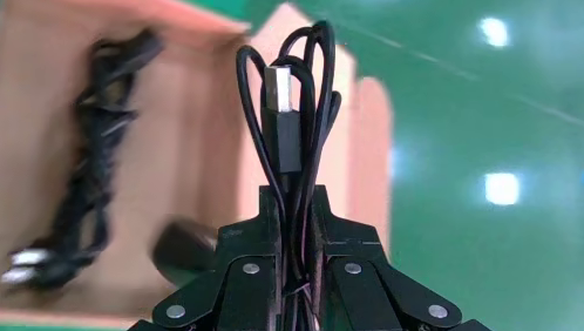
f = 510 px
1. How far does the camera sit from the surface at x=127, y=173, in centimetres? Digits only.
39.4
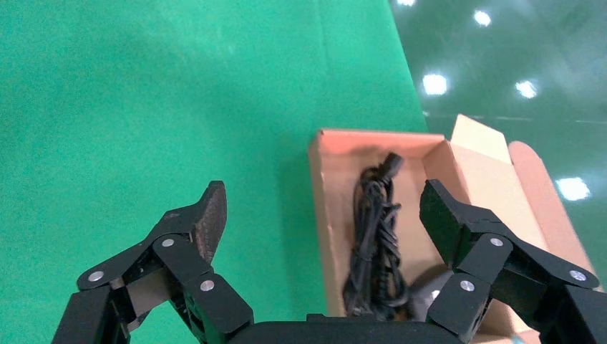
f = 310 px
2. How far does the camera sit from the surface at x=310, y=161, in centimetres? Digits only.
39.3
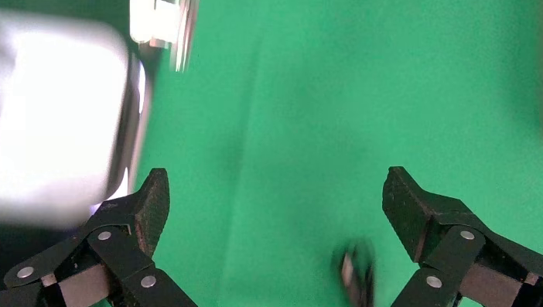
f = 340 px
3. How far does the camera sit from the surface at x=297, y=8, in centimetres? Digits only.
34.5
